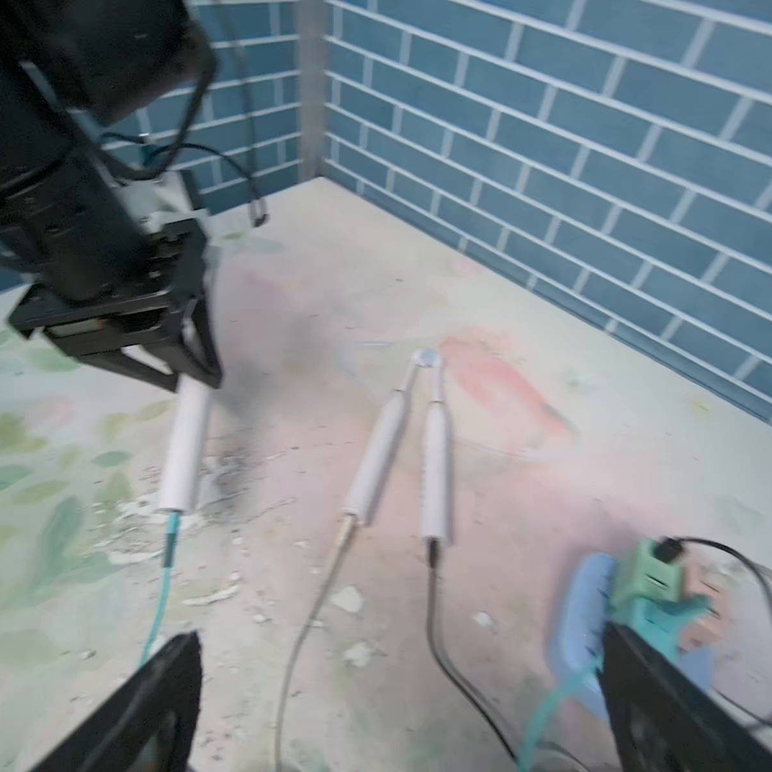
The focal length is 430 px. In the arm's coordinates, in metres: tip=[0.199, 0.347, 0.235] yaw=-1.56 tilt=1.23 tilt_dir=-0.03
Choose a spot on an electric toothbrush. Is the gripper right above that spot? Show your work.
Electric toothbrush: pixel (185, 454)
Going straight down, the gripper lands at: (346, 769)
Gap right in the picture ≈ -0.122 m
Gap up in the picture ≈ 0.145 m
Picture right, in the arm's axes = (cos(yaw), sin(yaw)) = (cos(-1.56), sin(-1.56)) = (0.011, -1.000)
Picture up, in the arm's axes = (-sin(yaw), cos(yaw)) = (1.000, 0.011)
Move = gap right · picture right + gap up · picture up = -0.122 · (0.011, -1.000) + 0.145 · (1.000, 0.011) = (0.144, 0.124) m
New position = tip + move = (0.199, 0.347) + (0.144, 0.124) = (0.343, 0.471) m
Distance to move = √(0.144² + 0.124²) = 0.190 m
Lined up (within 0.02 m)? 0.190 ≥ 0.02, so no
